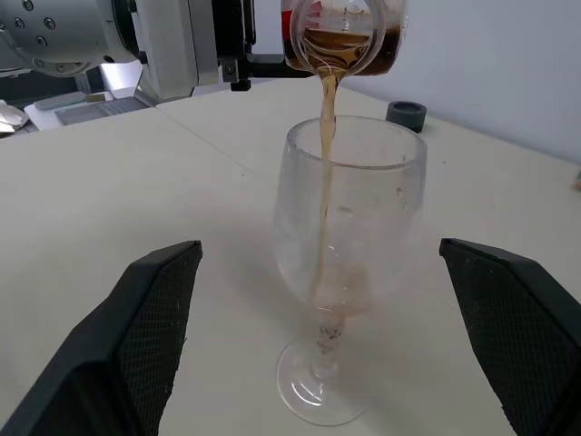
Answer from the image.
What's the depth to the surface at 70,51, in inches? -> The range from the camera to the surface at 70,51 is 8.1in.
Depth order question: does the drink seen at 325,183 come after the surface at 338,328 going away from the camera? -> Nope.
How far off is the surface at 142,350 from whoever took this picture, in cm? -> In this image, the depth of the surface at 142,350 is roughly 6.4cm.
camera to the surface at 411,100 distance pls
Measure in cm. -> In this image, the depth of the surface at 411,100 is roughly 67.6cm.
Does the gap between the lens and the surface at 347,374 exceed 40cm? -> Nope.
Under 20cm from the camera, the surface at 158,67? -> Yep.
